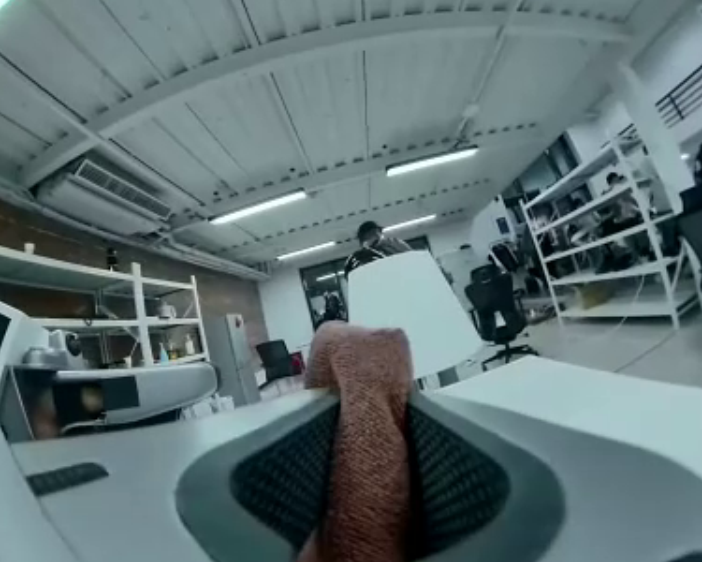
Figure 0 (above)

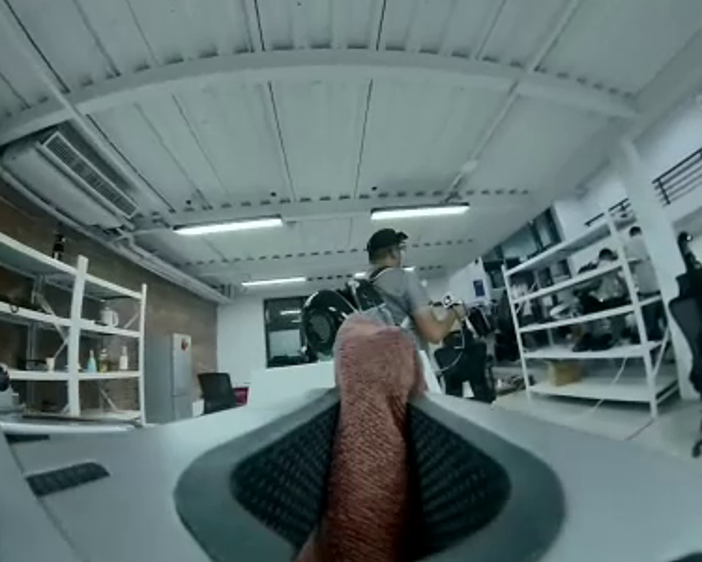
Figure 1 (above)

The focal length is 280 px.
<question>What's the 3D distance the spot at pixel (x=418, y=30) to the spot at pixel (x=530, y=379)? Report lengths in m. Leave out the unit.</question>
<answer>4.58</answer>
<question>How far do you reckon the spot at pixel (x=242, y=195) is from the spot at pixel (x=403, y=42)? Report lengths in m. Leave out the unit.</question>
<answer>2.37</answer>
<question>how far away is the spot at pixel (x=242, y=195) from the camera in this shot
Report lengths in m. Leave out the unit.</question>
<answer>3.10</answer>
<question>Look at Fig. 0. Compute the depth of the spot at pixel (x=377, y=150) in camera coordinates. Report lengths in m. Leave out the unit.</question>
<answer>3.28</answer>
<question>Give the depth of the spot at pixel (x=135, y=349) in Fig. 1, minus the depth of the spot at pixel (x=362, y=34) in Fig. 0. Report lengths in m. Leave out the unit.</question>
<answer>1.76</answer>
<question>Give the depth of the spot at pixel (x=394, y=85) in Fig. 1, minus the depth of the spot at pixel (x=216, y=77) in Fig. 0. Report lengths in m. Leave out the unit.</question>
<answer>0.28</answer>
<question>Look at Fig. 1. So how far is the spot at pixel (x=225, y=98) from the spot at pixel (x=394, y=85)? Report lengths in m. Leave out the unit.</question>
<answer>1.27</answer>
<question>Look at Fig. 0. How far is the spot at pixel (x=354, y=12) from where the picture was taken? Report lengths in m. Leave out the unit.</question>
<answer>1.40</answer>
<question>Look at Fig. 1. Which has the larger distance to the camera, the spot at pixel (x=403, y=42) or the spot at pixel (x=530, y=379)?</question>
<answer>spot at pixel (x=530, y=379)</answer>
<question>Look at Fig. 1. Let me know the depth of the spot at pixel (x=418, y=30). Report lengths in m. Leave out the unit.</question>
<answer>1.35</answer>
